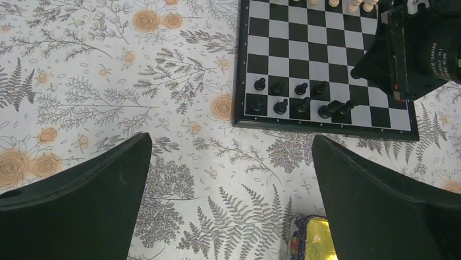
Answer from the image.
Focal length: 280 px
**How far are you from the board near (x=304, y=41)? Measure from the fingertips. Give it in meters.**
approximately 0.335 meters

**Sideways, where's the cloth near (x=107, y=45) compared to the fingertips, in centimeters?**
18.8 centimeters to the left

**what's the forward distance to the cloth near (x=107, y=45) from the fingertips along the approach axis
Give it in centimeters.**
approximately 24.8 centimeters

